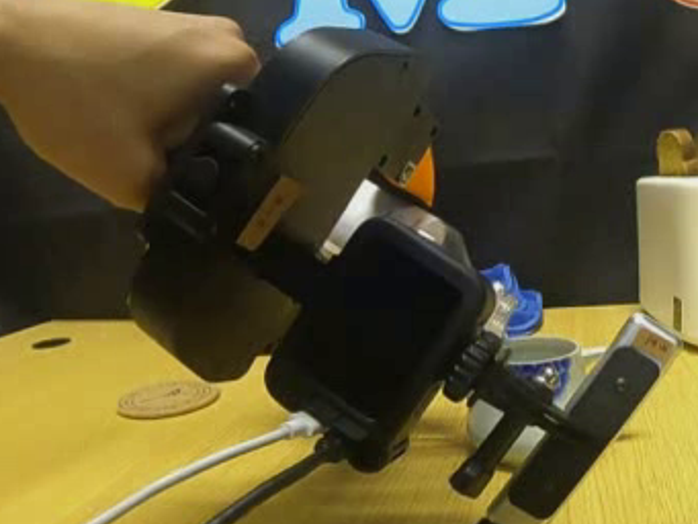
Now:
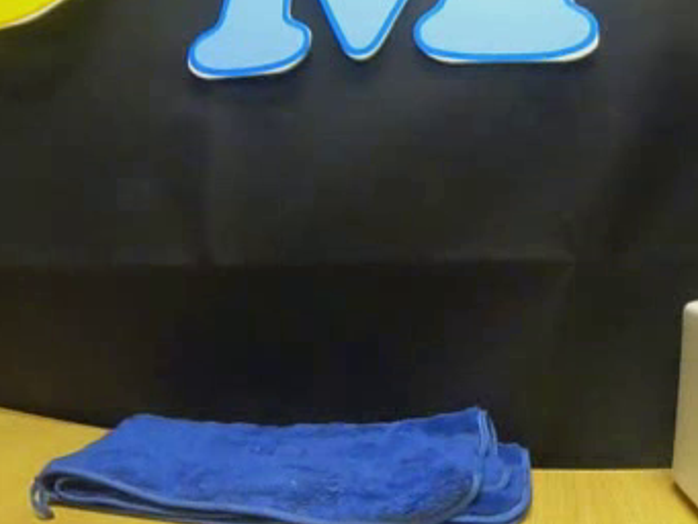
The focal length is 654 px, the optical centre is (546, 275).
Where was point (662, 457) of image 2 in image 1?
[633, 293]
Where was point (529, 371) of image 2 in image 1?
[536, 237]
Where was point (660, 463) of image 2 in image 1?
[633, 298]
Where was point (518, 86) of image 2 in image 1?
[512, 43]
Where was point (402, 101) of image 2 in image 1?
[433, 60]
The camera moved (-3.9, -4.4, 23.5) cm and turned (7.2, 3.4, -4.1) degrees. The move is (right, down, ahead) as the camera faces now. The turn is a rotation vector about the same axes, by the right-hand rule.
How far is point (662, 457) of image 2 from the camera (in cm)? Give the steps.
Match in image 1: (633, 293)
Lens distortion: too large to triangulate
Estimated depth ≈ 52.6 cm
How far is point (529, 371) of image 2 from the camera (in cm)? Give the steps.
Match in image 1: (536, 237)
Lens distortion: too large to triangulate
Estimated depth ≈ 51.6 cm
